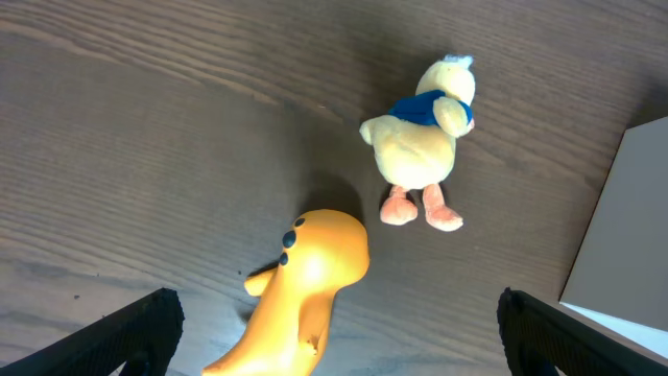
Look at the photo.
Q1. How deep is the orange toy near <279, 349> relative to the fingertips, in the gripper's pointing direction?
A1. 8.1 centimetres

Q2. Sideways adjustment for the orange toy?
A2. Left: 3.7 centimetres

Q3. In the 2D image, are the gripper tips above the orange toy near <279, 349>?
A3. Yes

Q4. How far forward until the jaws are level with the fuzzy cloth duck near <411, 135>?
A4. 17.6 centimetres

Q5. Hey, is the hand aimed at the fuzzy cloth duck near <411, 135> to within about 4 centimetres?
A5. No

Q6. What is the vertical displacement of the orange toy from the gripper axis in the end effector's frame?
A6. Down: 12.0 centimetres

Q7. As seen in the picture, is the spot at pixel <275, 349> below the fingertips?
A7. Yes

